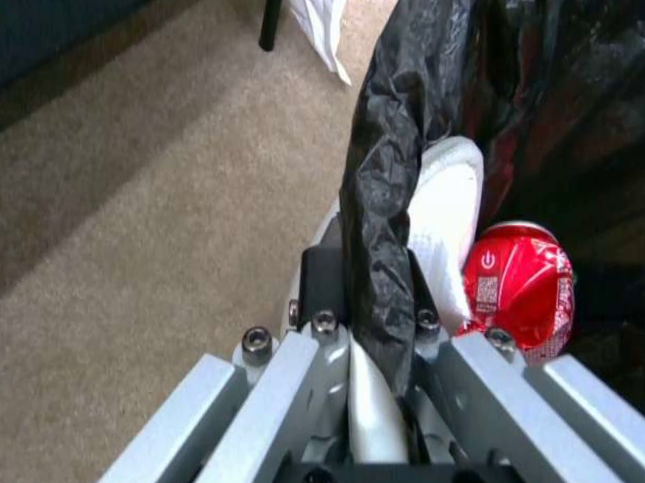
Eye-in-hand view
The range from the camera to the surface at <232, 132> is 49.1 centimeters.
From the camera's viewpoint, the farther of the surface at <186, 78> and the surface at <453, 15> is the surface at <186, 78>.
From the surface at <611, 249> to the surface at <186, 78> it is 50.6 centimeters.
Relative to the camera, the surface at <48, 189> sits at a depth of 37.8 centimeters.
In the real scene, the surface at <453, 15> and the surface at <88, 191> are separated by 42.2 centimeters, point to point.
